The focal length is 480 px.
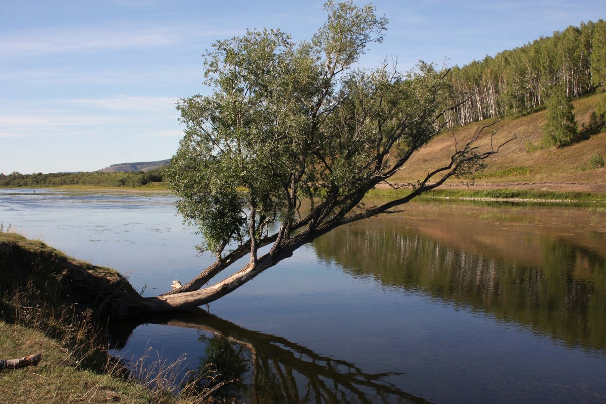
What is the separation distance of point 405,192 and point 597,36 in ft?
138

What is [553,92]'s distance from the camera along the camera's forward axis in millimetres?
72500

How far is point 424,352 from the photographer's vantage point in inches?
498

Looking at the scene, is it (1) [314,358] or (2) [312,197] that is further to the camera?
(2) [312,197]

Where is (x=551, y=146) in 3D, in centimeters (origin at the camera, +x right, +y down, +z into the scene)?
(3642, -811, 7075)

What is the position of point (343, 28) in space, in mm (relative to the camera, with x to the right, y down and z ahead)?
(1274, -5523, 15305)

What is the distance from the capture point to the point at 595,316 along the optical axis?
599 inches

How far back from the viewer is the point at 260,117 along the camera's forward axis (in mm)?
14445

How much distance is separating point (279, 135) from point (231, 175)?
2119mm

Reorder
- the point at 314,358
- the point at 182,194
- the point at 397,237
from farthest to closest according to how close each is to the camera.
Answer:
the point at 397,237 > the point at 182,194 > the point at 314,358

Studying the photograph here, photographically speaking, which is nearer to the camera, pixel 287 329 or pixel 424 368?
pixel 424 368

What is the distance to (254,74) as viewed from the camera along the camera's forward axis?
1443 cm

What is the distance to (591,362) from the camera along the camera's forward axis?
11875 mm

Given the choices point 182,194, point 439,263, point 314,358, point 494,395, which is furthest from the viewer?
point 439,263

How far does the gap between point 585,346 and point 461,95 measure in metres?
10.8

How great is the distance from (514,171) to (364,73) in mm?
59345

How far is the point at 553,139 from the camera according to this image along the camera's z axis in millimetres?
69875

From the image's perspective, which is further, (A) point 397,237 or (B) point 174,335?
(A) point 397,237

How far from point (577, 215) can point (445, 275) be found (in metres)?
25.4

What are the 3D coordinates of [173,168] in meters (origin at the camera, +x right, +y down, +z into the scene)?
(-3.94, -1.01, 14.68)

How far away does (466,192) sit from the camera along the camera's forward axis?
62.0 meters

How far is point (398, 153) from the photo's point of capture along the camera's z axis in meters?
17.0

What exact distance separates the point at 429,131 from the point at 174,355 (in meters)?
10.8
